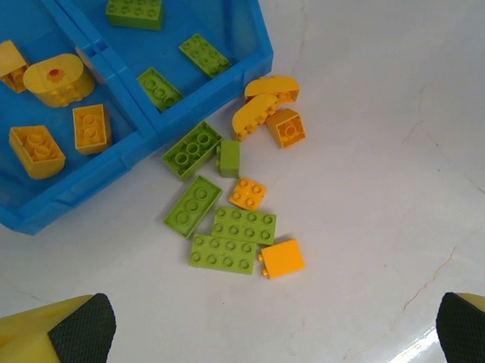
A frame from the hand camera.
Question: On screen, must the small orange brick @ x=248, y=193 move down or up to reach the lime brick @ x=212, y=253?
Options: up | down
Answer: down

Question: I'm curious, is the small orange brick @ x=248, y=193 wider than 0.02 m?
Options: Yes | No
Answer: Yes

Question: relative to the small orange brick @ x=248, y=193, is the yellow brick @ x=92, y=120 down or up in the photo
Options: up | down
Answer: up

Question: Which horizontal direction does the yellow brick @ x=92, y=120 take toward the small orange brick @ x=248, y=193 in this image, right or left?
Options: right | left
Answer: right

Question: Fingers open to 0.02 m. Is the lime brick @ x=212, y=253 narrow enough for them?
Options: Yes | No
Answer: No

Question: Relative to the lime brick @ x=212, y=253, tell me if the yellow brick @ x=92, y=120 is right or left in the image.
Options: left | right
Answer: left

